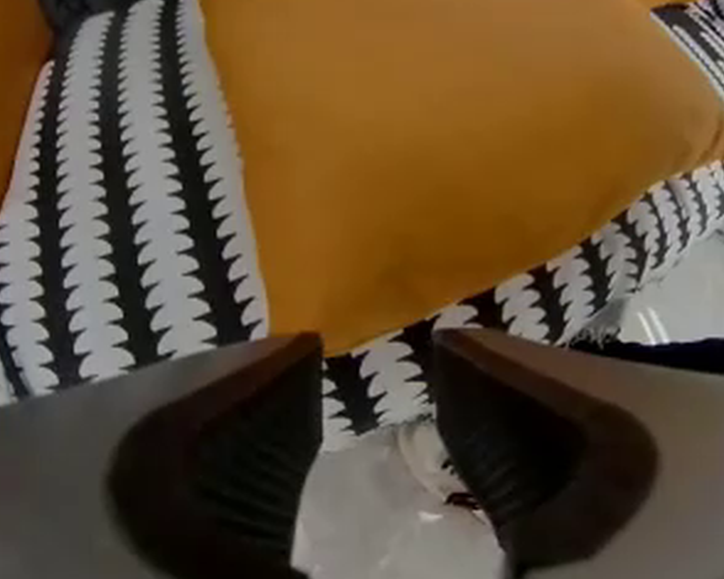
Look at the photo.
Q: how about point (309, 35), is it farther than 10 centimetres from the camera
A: yes
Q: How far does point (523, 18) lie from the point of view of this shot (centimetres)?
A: Looks like 21.7 centimetres.
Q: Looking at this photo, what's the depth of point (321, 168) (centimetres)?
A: I'd say 18.6 centimetres.
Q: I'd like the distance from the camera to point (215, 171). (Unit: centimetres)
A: About 26.8 centimetres.
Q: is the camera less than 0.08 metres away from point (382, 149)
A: no
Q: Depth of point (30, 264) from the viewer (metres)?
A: About 0.231 metres from the camera.
